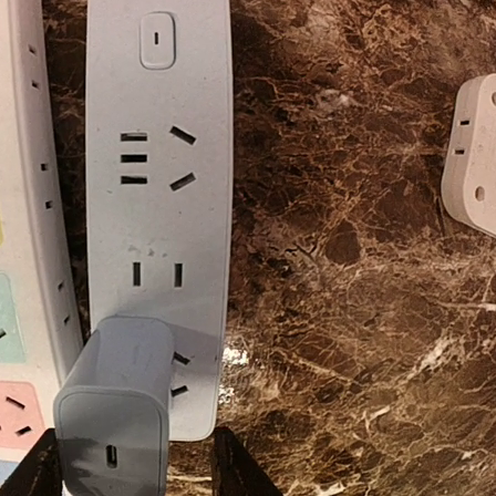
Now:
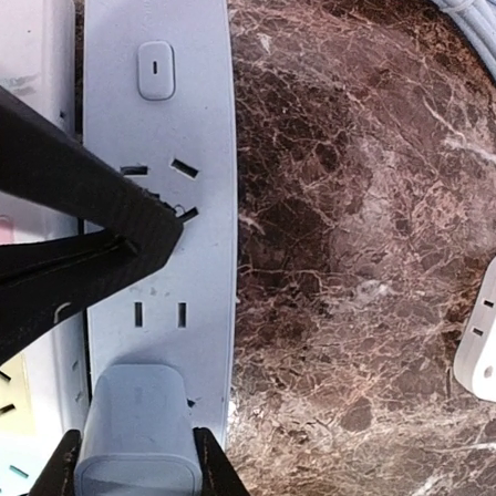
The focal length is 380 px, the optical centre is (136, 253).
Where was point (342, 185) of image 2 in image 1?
[284, 2]
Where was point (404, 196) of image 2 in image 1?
[351, 14]
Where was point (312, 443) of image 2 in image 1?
[297, 277]
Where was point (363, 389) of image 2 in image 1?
[344, 210]
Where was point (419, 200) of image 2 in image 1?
[367, 19]
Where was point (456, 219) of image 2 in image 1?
[413, 41]
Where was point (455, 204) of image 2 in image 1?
[408, 26]
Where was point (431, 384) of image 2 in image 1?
[420, 214]
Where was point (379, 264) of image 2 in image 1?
[335, 74]
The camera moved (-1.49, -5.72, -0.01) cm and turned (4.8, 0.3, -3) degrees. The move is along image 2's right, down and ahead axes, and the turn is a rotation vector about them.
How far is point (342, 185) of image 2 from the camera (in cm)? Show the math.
In image 1: (284, 2)
Lens distortion: too large to triangulate
Depth by eye ≈ 12.3 cm
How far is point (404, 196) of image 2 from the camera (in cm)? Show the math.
In image 1: (351, 14)
Lens distortion: too large to triangulate
Depth by eye ≈ 11.9 cm
